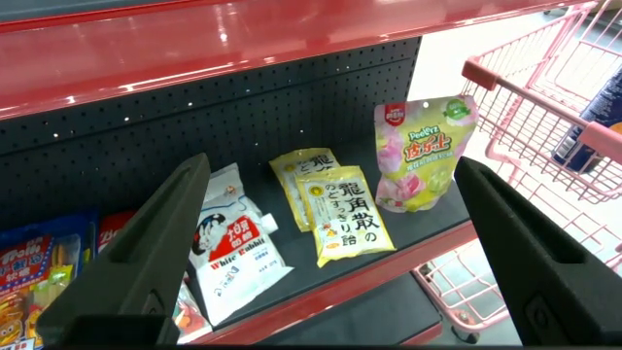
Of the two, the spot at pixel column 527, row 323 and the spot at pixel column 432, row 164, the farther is the spot at pixel column 432, row 164.
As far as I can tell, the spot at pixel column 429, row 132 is 512 millimeters from the camera.
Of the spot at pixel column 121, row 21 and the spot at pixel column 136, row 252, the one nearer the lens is the spot at pixel column 136, row 252.
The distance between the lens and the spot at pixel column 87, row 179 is 534 millimeters.
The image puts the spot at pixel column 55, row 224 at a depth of 522 millimeters.
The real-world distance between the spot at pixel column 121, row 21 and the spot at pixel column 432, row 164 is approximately 493 millimeters.
